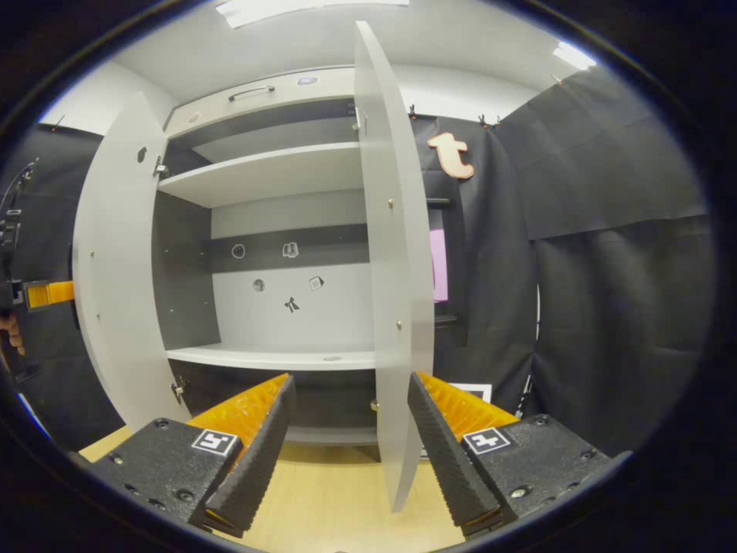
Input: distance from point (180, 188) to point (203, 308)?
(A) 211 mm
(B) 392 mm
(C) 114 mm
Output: B
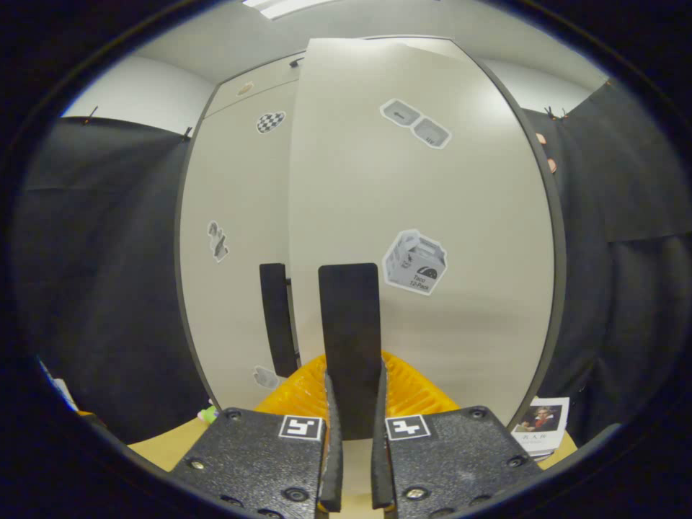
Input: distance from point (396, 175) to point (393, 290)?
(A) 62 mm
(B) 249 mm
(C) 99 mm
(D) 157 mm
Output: C
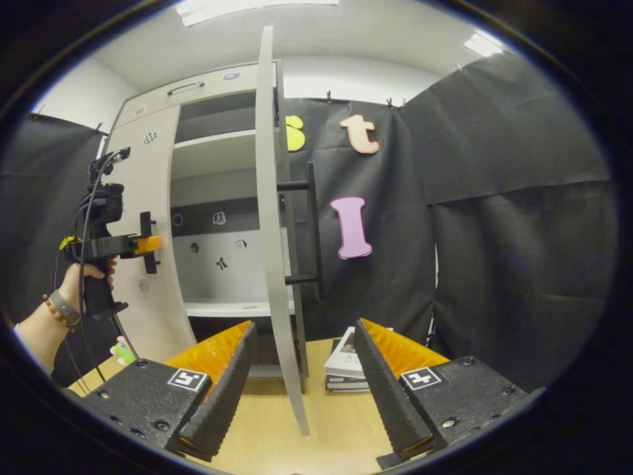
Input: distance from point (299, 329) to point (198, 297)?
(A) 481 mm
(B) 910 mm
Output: A
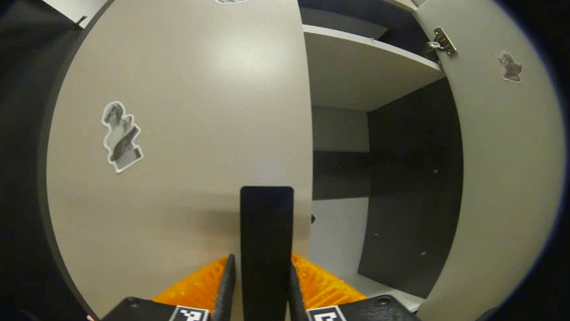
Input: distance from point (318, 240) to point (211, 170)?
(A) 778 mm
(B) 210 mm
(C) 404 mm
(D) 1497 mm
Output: C
